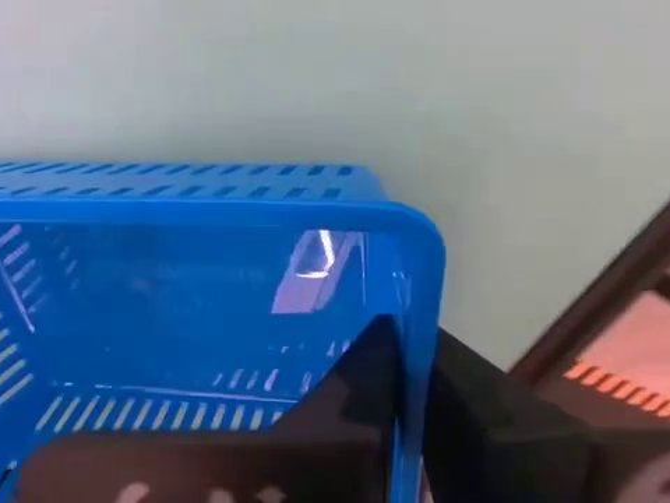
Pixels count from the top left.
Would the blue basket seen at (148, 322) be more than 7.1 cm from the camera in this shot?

yes

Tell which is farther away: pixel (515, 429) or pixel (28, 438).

pixel (28, 438)

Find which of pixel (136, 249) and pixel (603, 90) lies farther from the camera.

pixel (136, 249)

